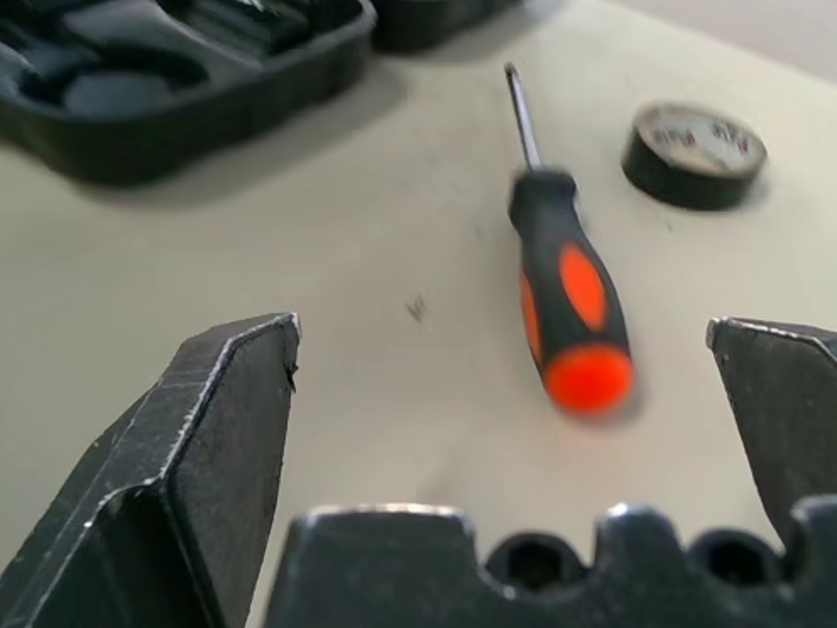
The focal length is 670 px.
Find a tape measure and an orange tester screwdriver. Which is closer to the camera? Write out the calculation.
Tape measure: pixel (694, 158), depth ≈ 24.3 cm
Orange tester screwdriver: pixel (577, 336), depth ≈ 17.5 cm
Comparison: 17.5 < 24.3
Answer: orange tester screwdriver
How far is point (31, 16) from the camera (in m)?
0.249
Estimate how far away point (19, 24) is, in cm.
24.9
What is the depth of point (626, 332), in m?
0.180
